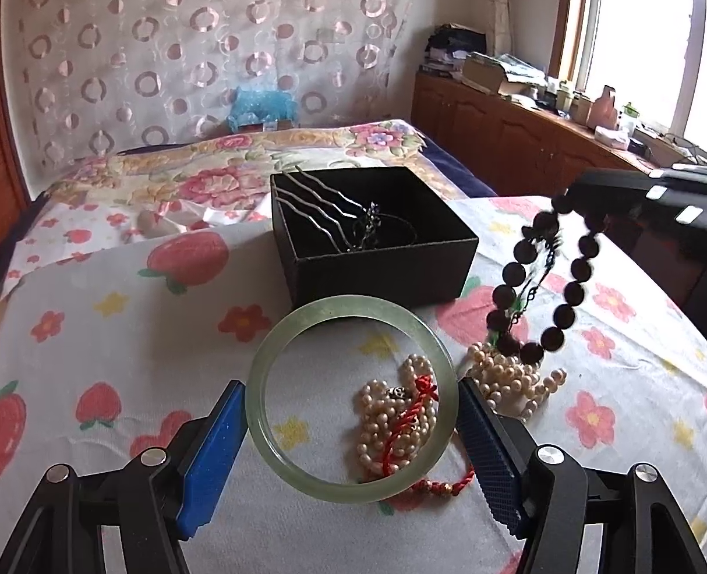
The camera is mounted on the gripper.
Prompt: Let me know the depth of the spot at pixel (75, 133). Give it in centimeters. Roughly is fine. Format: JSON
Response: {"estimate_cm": 142}

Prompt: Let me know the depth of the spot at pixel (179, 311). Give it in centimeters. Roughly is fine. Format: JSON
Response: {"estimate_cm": 24}

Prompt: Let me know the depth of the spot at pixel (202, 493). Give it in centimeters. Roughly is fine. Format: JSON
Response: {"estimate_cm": 7}

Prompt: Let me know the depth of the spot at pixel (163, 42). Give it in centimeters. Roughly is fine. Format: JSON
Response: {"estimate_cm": 136}

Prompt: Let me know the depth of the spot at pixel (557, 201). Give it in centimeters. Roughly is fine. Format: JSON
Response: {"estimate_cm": 16}

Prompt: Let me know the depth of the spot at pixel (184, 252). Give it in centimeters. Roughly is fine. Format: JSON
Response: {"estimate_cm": 30}

